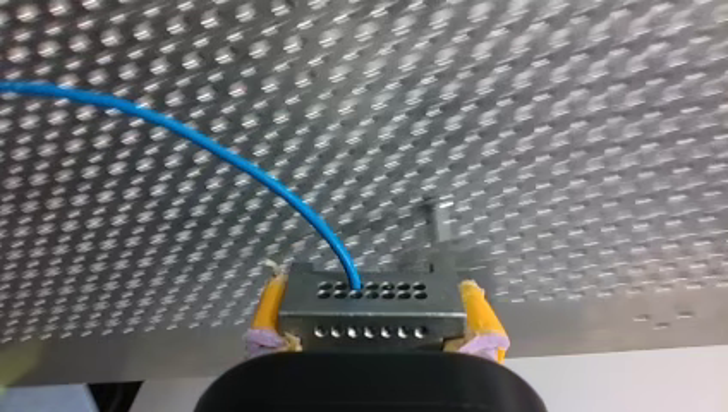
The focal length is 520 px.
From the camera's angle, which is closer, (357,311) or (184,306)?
(357,311)

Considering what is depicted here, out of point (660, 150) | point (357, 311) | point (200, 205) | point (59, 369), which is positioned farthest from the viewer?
point (59, 369)

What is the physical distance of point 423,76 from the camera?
28.3 centimetres

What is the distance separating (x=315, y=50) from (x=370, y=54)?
30mm

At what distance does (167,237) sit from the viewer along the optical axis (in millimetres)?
366

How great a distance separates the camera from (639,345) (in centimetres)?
39.1

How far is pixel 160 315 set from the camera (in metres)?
0.415

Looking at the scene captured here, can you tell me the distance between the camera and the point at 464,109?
11.51 inches

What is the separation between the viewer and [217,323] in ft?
1.370

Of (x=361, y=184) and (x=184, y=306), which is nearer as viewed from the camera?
(x=361, y=184)

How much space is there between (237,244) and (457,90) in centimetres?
18.5

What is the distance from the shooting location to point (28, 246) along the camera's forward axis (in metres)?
0.381

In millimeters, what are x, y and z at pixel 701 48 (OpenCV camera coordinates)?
(171, -87, 263)

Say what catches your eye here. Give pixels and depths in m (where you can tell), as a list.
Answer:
- blue cable [213,145]
- connector [361,297]: 0.110 m

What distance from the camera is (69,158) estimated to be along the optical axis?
0.333 metres

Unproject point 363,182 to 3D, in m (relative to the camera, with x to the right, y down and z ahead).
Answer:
(-0.002, -0.024, 0.326)

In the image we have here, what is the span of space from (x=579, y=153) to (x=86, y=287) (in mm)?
367

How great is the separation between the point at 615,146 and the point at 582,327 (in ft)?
0.491
